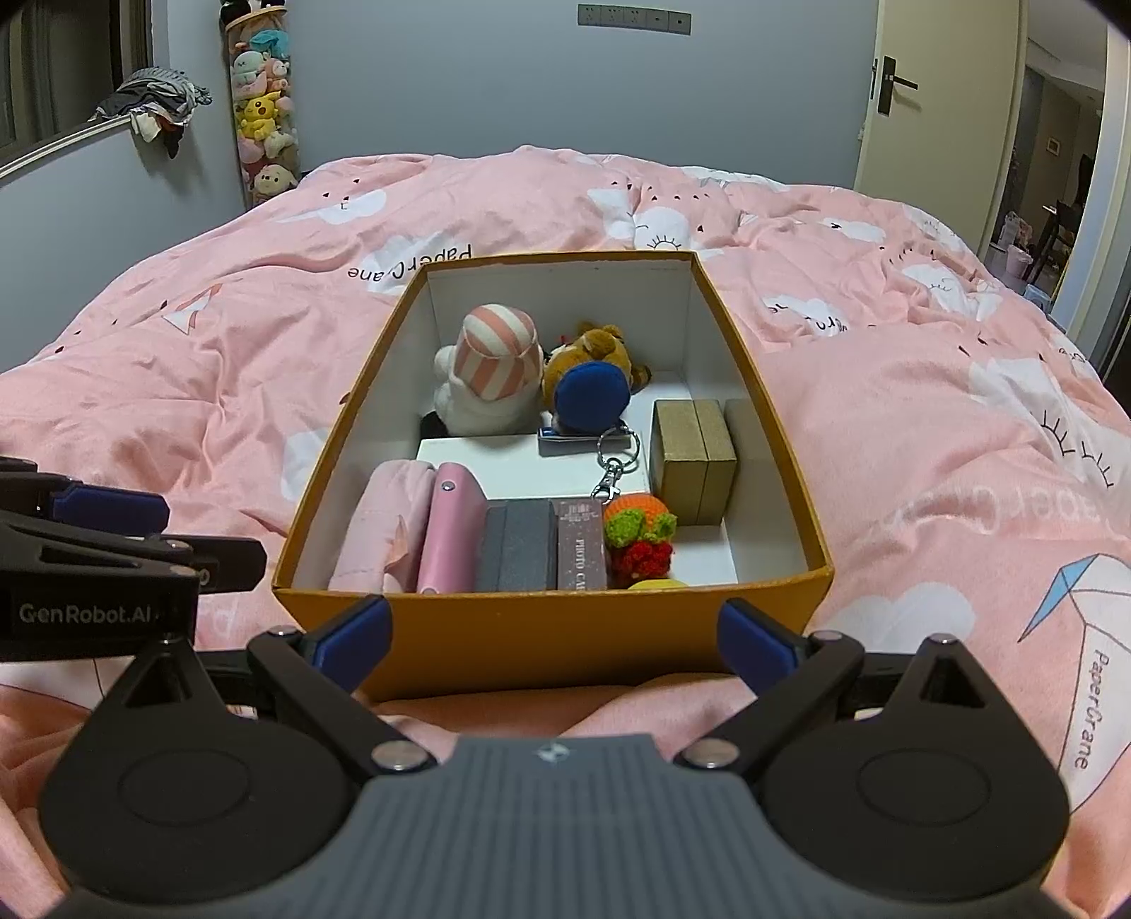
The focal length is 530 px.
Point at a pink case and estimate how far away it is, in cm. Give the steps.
Pixel: (453, 527)
Endpoints: (426, 526), (482, 536)
Apparent span = √((482 - 426)² + (536 - 526)²) = 57 px
Actual span ≈ 2.9 cm
Distance = focal length · actual span / apparent span = 530 · 2.9 / 57 = 27.0 cm
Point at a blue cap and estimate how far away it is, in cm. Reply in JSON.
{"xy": [591, 393], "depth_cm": 33.0}
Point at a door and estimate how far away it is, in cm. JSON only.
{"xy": [891, 92], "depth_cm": 132.2}
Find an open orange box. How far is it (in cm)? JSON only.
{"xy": [552, 630], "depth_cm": 19.1}
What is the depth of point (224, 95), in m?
1.400
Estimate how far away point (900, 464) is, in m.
0.245
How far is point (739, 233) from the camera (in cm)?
75.2
